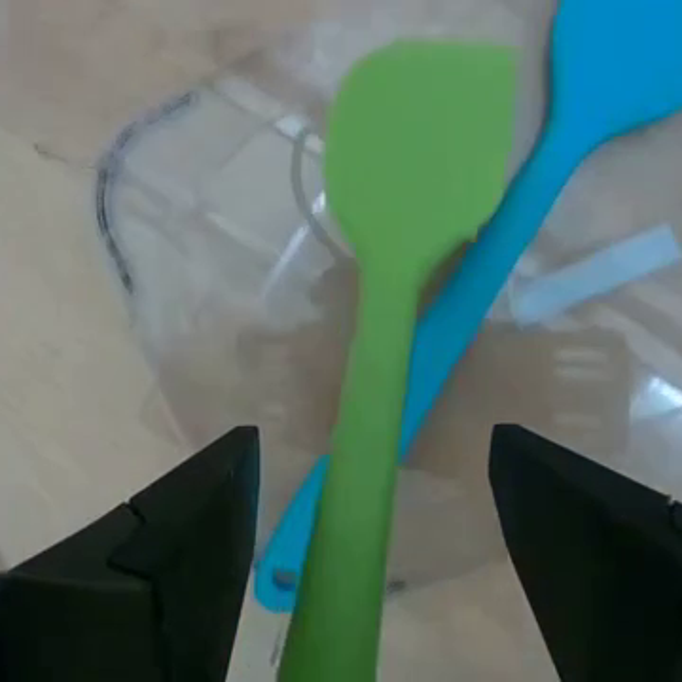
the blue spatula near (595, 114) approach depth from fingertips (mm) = 54
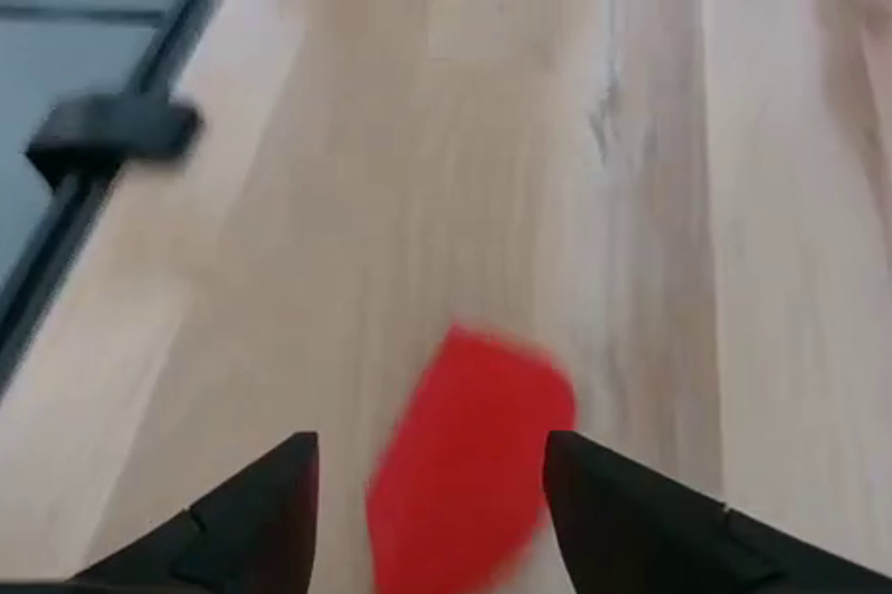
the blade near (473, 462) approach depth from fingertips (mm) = 27
